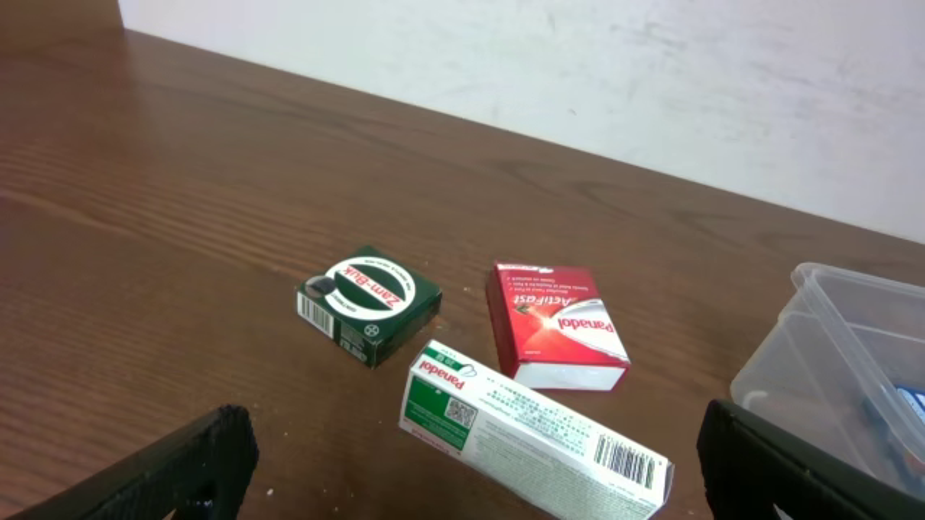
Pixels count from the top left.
how far forward must the claw go to be level with the green square box at pixel <367, 302>
A. 6.7 inches B. 3.4 inches C. 13.0 inches
-> A. 6.7 inches
How far should the end effector advance along its axis to be level with the red box at pixel <557, 338>?
A. 3.7 inches B. 10.9 inches C. 6.4 inches D. 2.2 inches
-> C. 6.4 inches
how far left or right do the fingers have to go to be in line with the green square box at pixel <367, 302>
A. 2.3 inches to the left B. 2.3 inches to the right
-> A. 2.3 inches to the left
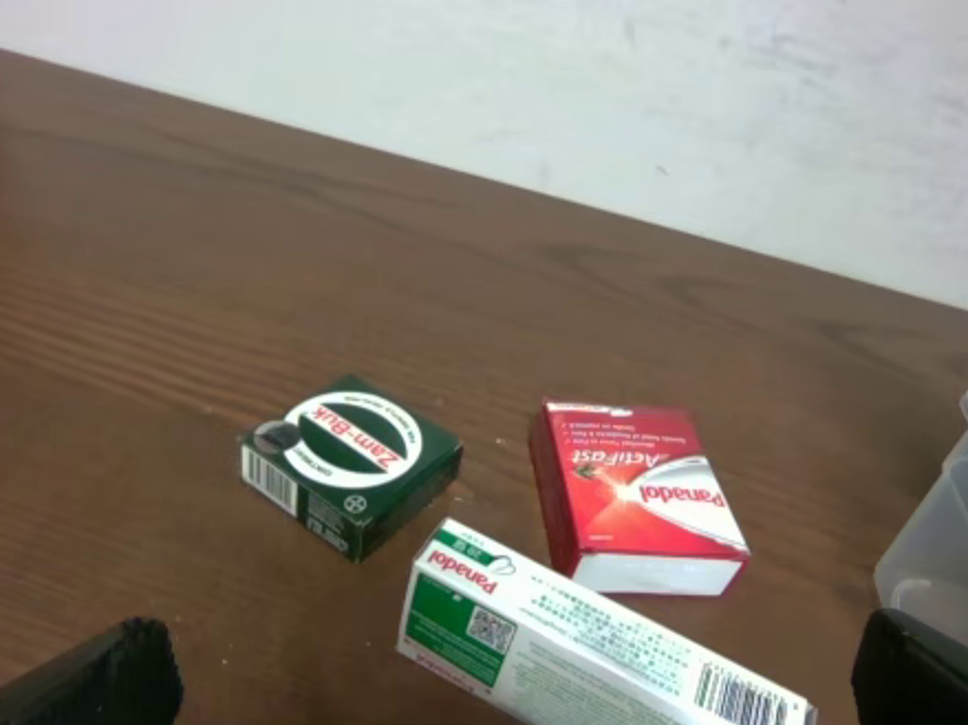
how far forward must the claw go to be level with the red box at pixel <638, 518>
A. 11.0 inches B. 6.3 inches
-> B. 6.3 inches
How far should the end effector advance along its axis to be level with the green square box at pixel <353, 461>?
A. 6.7 inches B. 2.7 inches C. 4.2 inches
-> A. 6.7 inches
how far left or right do the fingers have to go to be in line with the green square box at pixel <353, 461>
A. 2.2 inches to the right B. 2.2 inches to the left
-> B. 2.2 inches to the left
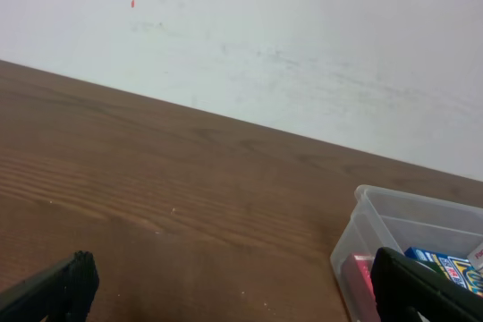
how far forward must the claw go to be level with the container at pixel <401, 220>
A. 4.4 inches B. 7.6 inches
-> B. 7.6 inches
how far left or right do the fingers have to go to be in line with the container at pixel <401, 220>
A. 7.7 inches to the left B. 7.7 inches to the right
-> B. 7.7 inches to the right
